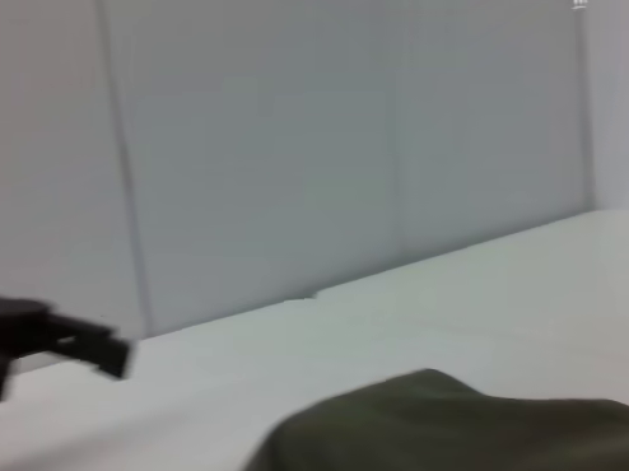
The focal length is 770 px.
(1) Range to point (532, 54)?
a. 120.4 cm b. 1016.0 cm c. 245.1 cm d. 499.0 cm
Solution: a
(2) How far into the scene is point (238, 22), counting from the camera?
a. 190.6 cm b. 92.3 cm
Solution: b
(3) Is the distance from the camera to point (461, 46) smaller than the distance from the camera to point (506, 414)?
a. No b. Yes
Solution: a
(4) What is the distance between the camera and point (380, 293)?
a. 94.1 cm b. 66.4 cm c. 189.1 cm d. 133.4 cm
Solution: a
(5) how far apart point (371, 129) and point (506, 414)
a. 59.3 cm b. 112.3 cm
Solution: a
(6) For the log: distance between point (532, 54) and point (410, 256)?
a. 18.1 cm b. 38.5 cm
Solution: b
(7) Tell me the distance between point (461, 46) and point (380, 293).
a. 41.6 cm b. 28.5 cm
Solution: a
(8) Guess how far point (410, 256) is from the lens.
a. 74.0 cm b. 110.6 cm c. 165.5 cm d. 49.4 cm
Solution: b
